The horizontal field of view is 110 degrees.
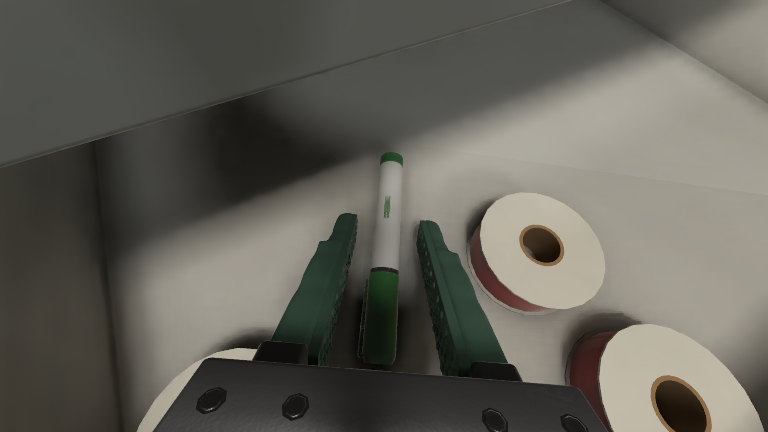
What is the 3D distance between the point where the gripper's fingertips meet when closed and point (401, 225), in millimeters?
24

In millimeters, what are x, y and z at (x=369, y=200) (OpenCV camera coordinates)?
(-10, -11, 198)

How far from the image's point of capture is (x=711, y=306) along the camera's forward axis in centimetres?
17.4

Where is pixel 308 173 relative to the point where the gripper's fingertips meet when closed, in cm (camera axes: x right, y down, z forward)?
(-5.9, -4.0, 3.8)

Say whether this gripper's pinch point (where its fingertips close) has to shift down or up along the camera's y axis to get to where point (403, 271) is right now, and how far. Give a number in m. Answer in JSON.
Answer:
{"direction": "down", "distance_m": 0.027}

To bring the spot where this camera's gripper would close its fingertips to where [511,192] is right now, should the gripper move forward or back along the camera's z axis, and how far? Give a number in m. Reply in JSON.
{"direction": "forward", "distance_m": 0.039}

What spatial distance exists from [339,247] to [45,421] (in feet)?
0.423

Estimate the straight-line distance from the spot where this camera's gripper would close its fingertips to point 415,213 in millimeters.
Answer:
35

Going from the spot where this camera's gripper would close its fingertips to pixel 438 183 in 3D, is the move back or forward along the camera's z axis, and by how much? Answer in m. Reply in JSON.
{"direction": "forward", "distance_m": 0.039}

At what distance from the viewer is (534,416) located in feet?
0.172

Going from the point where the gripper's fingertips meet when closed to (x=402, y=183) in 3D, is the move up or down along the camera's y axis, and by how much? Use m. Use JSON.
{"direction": "up", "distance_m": 0.033}

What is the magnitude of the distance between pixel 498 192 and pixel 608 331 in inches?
4.24

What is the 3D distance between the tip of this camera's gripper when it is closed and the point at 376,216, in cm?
1.5

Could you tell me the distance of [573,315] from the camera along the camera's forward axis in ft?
0.548

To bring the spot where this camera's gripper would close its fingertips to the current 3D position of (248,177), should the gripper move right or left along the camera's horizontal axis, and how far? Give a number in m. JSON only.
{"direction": "left", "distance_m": 0.102}

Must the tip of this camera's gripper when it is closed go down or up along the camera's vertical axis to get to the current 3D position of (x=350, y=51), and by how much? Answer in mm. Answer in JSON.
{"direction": "up", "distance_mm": 44}

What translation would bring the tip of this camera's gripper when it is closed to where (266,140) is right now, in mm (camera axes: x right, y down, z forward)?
(-96, -69, 51)

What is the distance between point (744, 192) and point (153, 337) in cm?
42.8

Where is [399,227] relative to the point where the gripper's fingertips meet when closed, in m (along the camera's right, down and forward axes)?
(0.008, -0.001, 0.007)

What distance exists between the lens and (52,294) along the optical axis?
5.09 inches
